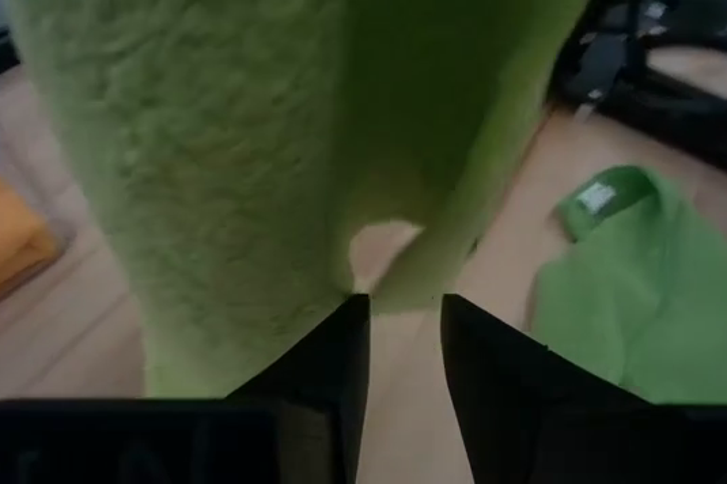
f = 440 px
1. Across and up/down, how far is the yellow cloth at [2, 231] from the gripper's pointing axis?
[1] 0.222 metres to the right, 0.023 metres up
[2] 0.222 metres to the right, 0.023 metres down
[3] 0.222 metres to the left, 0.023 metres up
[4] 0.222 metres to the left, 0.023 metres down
4
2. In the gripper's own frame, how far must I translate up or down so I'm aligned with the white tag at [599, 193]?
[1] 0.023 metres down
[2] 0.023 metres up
1
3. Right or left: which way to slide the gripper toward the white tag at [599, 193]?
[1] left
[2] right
2
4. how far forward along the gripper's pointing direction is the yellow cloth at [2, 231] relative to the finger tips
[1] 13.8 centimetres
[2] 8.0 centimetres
1
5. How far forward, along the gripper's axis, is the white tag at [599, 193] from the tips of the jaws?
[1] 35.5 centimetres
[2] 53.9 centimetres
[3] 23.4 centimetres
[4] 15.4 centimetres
3
